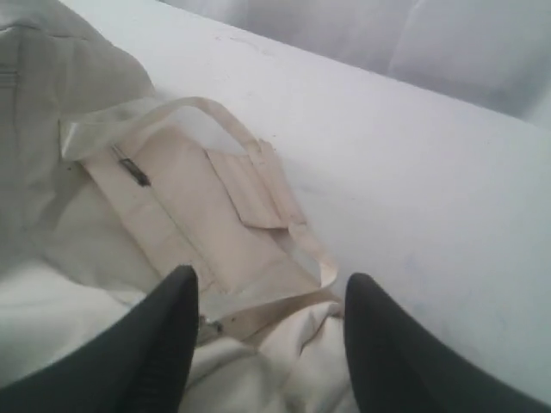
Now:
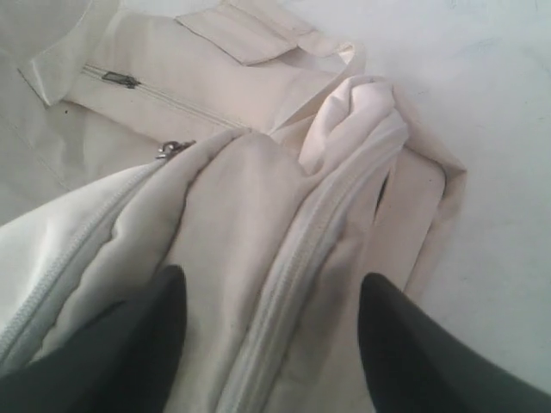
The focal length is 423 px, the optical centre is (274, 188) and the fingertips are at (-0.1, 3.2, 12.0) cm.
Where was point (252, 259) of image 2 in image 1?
out of view
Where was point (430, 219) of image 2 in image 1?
out of view
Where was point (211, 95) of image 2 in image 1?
[204, 234]
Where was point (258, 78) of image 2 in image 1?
[248, 243]
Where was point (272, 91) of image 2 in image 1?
[254, 261]
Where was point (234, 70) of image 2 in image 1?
[233, 223]
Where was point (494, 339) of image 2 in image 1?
out of view
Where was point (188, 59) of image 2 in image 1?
[201, 193]
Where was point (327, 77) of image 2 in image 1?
[304, 279]
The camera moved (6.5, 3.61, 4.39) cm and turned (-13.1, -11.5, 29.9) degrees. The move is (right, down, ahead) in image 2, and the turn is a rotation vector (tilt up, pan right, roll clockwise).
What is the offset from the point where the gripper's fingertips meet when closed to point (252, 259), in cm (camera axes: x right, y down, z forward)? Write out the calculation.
In image 1: out of view, so can't triangulate
Depth by eye ≈ 13.4 cm
Right of the camera = (x − centre x) × depth ÷ focal length = (252 − 274) × 13.4 ÷ 423 = -0.7 cm
Down from the camera = (y − centre y) × depth ÷ focal length = (259 − 188) × 13.4 ÷ 423 = 2.2 cm
Offset = (right, down, depth) − fingertips = (-0.7, 2.2, 13.4) − (-0.1, 3.2, 12.0) = (-0.6, -1.0, 1.4) cm
Between the fingers? no
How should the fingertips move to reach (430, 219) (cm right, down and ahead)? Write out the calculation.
In image 1: out of view, so can't triangulate
Depth by eye ≈ 28.0 cm
Right of the camera = (x − centre x) × depth ÷ focal length = (430 − 274) × 28.0 ÷ 423 = 10.3 cm
Down from the camera = (y − centre y) × depth ÷ focal length = (219 − 188) × 28.0 ÷ 423 = 2.1 cm
Offset = (right, down, depth) − fingertips = (10.3, 2.1, 28.0) − (-0.1, 3.2, 12.0) = (10.4, -1.1, 16.0) cm
Between the fingers? no
